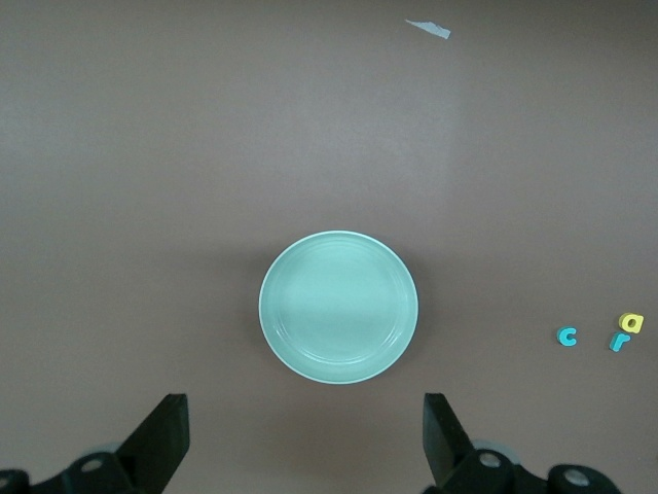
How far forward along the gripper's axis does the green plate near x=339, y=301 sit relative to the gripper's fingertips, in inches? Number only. 13.7
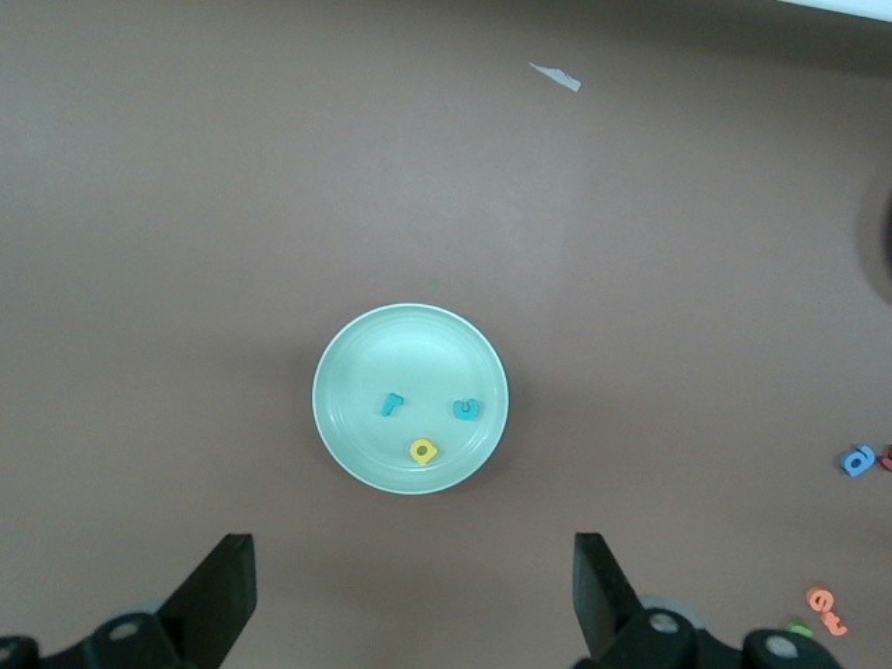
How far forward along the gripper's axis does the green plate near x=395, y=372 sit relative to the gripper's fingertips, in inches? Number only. 15.7
